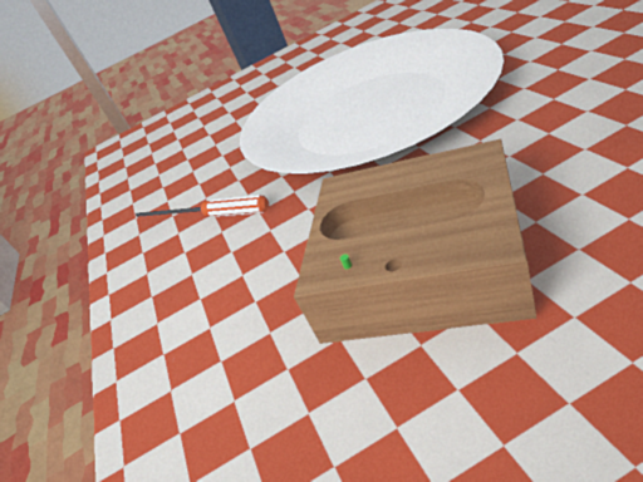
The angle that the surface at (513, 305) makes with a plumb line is 0 deg.
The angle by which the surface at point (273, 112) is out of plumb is 66 deg.
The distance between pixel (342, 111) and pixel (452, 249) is 29.8 centimetres.
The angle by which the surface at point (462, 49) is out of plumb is 66 deg.
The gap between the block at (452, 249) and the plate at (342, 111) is 3.8 centimetres.
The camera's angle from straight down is 54 deg.
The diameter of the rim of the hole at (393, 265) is 0.9 centimetres.
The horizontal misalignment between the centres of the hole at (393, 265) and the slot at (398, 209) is 4.8 centimetres.
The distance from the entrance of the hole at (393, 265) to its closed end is 0.5 centimetres.
